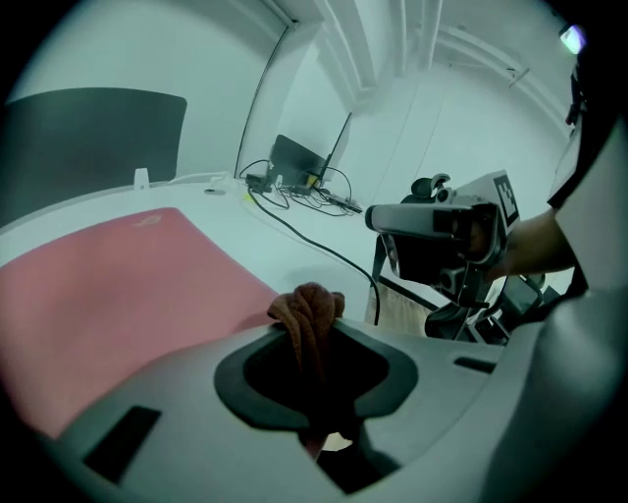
**Can you estimate how far the point at (x=257, y=158) is from the cloth near (x=307, y=312)?**
roughly 84.7 cm

**ok so the cloth near (x=307, y=312) and the point at (x=303, y=268), which one is further away from the camera in this shot**
the point at (x=303, y=268)

**I want to know how far the point at (x=262, y=302) is from the camera.**
roughly 14.8 cm

**Is the point at (x=275, y=316) located more distant from the camera compared to the point at (x=226, y=196)?**
no

**I need to know: is the point at (x=257, y=158) over 90 cm from the camera?**
no

**distance from camera to the point at (x=323, y=230)?**
roughly 40.9 cm

**Measure the point at (x=262, y=302) to the point at (x=323, y=230), straight line.**
roughly 29.4 cm

